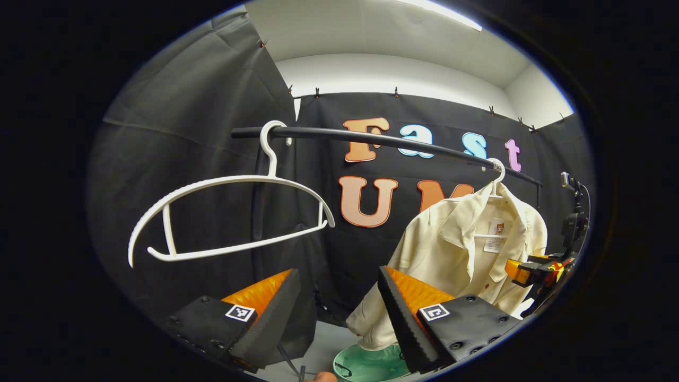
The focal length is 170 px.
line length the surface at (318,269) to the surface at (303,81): 162 centimetres.
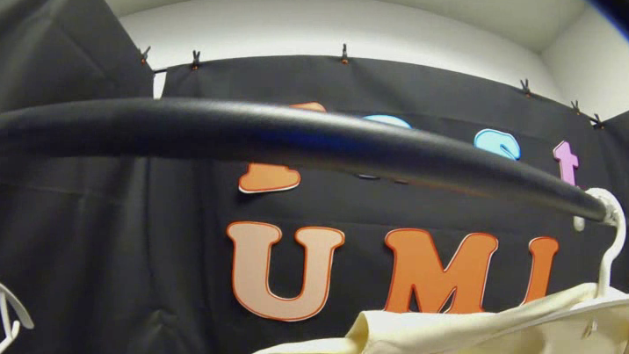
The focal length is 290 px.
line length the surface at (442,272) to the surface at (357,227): 29 centimetres.
